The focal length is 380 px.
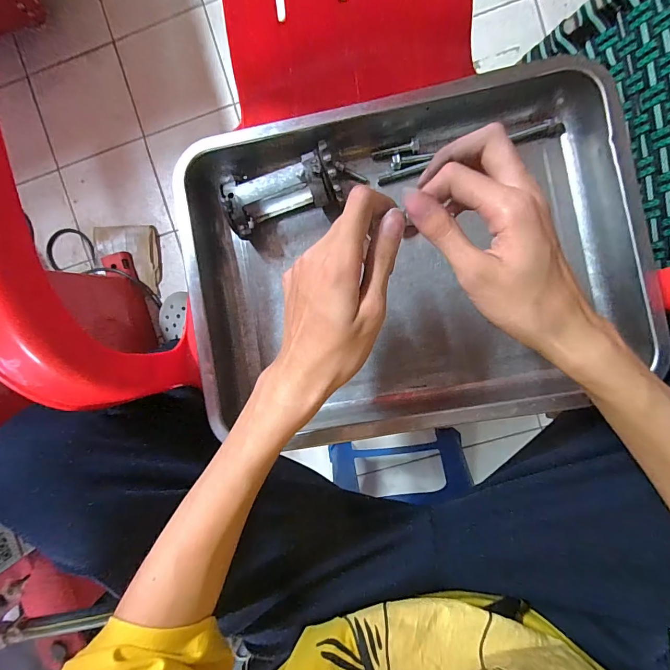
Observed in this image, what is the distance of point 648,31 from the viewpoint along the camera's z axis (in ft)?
1.605

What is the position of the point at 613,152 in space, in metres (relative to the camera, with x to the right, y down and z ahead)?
(0.232, -0.152, 0.312)

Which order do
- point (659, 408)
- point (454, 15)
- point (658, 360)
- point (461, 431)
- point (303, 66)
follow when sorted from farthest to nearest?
1. point (461, 431)
2. point (303, 66)
3. point (454, 15)
4. point (658, 360)
5. point (659, 408)

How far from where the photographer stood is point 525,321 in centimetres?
22.1

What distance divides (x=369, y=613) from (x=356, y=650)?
0.102ft

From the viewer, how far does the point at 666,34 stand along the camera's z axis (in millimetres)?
474

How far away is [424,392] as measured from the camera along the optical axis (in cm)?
36.1

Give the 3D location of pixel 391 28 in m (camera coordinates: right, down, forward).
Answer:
(0.052, -0.285, 0.350)

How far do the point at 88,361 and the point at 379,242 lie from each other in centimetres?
22.0

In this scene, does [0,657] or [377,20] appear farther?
[0,657]

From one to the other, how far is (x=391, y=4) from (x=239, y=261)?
0.269 metres

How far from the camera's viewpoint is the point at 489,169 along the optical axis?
231 millimetres

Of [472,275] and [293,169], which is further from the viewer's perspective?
[293,169]

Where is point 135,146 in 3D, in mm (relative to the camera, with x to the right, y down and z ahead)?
(-419, -397, 790)

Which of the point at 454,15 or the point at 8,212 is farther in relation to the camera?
the point at 454,15

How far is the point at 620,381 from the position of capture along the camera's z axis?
0.216 m

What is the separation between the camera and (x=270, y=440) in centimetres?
24.9

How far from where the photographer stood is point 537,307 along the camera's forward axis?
8.48 inches

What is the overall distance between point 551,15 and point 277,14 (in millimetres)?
682

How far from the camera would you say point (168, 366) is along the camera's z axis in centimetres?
35.0

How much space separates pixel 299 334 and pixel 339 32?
0.991 feet

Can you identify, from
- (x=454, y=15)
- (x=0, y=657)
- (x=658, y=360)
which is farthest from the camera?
(x=0, y=657)

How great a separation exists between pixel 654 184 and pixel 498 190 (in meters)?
0.473
